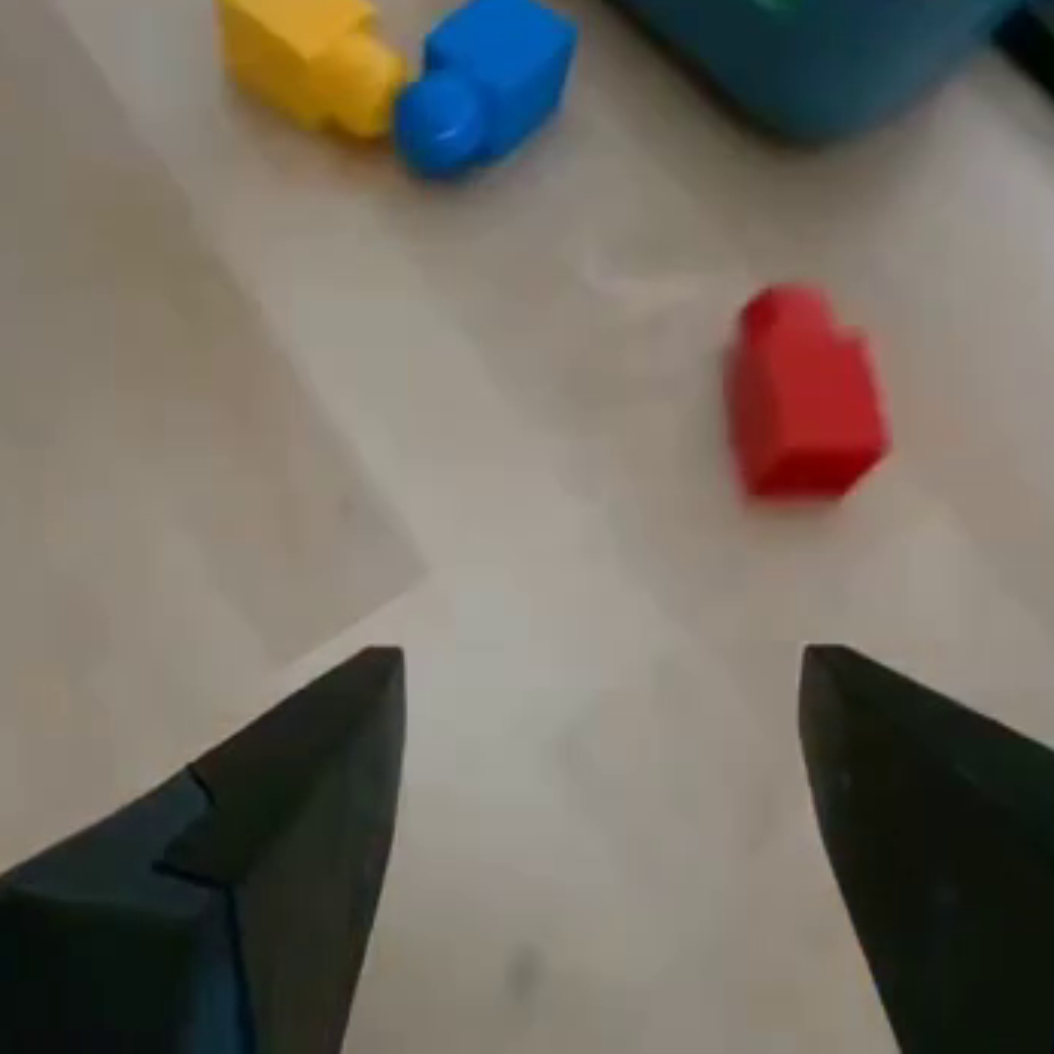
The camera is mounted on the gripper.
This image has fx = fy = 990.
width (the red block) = 40 mm.
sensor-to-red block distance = 262 mm.
